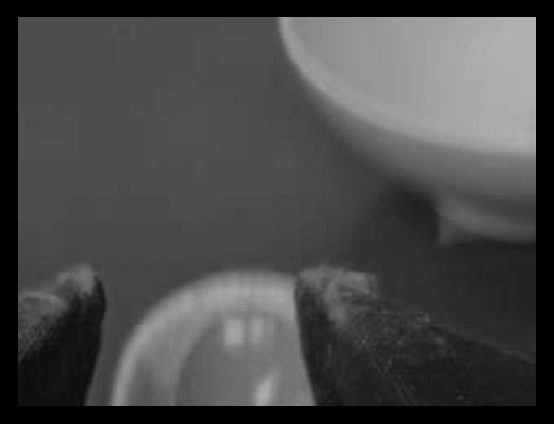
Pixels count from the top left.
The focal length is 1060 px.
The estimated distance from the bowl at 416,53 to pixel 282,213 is 0.073 metres.
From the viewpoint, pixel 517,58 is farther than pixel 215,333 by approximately 0.096 metres.
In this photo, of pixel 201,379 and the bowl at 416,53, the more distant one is the bowl at 416,53.
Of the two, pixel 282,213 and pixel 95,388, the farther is pixel 282,213.
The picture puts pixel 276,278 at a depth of 0.336 metres.
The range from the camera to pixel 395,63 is 0.368 metres.
